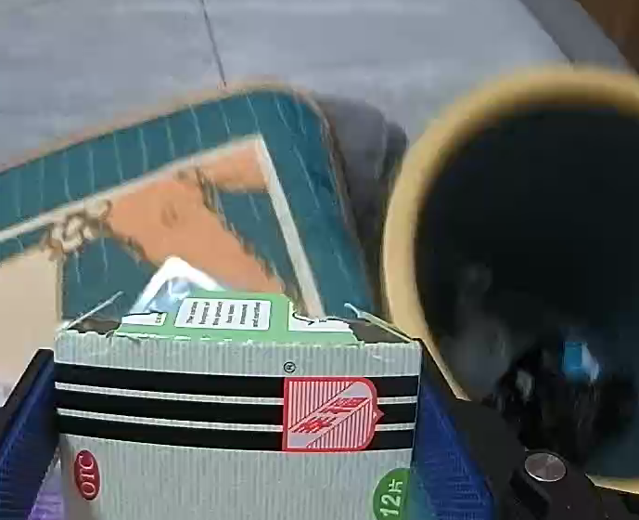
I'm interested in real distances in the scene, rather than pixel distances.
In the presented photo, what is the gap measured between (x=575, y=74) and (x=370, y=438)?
1.010ft

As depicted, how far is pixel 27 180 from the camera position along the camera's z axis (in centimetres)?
35.6

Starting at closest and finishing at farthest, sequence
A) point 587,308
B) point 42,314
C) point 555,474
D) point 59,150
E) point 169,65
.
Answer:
point 555,474, point 42,314, point 59,150, point 587,308, point 169,65

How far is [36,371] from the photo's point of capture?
100mm

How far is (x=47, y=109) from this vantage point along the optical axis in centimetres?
71.1

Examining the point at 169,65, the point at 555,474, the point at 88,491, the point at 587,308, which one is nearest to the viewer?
the point at 555,474

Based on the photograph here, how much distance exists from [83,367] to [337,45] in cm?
68.9

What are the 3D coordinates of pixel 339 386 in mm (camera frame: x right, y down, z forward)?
(4, 23, 104)

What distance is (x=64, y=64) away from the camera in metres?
0.750

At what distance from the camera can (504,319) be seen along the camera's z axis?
0.481 metres

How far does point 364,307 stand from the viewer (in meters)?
0.310

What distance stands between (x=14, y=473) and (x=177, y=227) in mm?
257

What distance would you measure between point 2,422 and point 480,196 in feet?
1.127

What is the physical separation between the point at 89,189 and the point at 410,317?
0.221 metres

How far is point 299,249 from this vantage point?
0.317 m

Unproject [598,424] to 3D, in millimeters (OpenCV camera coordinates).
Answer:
(226, 133, 406)

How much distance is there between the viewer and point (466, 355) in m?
0.463

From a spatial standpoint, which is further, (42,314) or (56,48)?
(56,48)

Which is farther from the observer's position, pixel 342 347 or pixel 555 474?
pixel 342 347

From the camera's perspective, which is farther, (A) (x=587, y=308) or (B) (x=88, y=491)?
(A) (x=587, y=308)

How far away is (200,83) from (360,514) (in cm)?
68.0

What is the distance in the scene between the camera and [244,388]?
0.103m

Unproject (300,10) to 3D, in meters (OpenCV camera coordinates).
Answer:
(-0.020, -0.351, 0.757)
